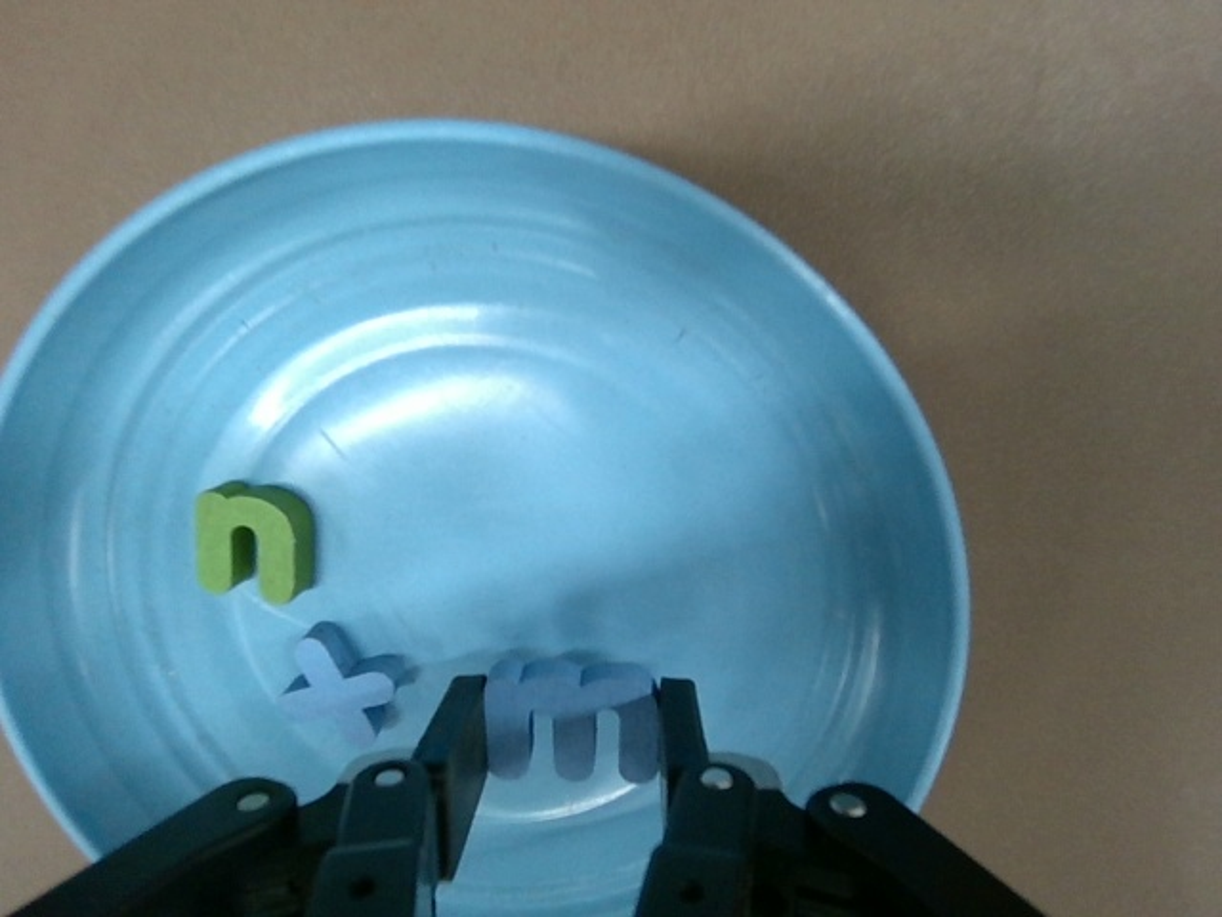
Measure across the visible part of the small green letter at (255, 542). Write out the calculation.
Actual span ≈ 2.4 cm
Edge pixels: (197, 542), (312, 542)
Span in pixels = 312 - 197 = 115 px
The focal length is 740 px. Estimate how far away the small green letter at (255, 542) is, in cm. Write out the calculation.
Distance from the camera = focal length × actual span / span in pixels = 740 × 2.4 / 115 = 15.4 cm
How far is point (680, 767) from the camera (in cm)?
12.4
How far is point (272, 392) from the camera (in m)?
0.157
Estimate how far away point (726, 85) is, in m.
0.143
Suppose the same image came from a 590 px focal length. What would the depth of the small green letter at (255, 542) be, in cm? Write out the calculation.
Distance from the camera = focal length × actual span / span in pixels = 590 × 2.4 / 115 = 12.3 cm
